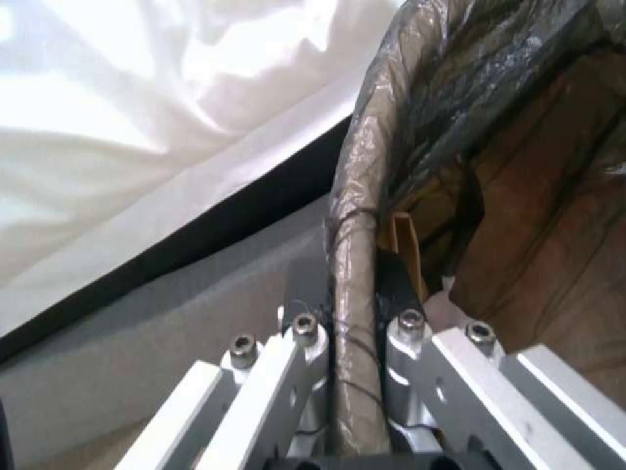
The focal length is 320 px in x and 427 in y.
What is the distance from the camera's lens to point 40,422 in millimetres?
410

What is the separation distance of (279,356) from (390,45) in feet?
0.310

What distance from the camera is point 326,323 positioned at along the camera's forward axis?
10.3 cm

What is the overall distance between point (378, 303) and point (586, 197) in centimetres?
17.3

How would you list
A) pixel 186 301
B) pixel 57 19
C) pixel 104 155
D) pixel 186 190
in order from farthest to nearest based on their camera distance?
pixel 186 301 → pixel 186 190 → pixel 104 155 → pixel 57 19

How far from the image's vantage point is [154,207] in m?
0.289

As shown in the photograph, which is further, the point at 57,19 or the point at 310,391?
the point at 57,19

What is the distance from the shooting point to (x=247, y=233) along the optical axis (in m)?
0.424

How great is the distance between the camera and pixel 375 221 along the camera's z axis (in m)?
0.111

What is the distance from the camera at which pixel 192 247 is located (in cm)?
38.7

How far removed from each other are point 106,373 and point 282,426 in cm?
42.7

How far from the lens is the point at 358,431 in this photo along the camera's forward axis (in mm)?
90

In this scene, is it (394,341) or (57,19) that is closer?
(394,341)

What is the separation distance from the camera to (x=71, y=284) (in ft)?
0.939

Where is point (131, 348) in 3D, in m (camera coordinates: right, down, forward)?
(-0.228, 0.104, 0.397)

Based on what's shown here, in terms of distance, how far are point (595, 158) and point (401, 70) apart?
0.499ft

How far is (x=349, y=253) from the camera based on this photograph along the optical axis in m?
0.105

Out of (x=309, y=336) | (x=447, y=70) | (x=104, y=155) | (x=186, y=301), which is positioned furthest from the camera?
(x=186, y=301)

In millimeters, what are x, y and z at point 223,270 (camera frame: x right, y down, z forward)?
(-115, 32, 410)

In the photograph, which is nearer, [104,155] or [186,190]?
[104,155]

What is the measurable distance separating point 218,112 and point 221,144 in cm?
2.6

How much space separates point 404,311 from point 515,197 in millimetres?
148

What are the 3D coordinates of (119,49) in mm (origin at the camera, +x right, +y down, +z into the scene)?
(-135, -99, 221)
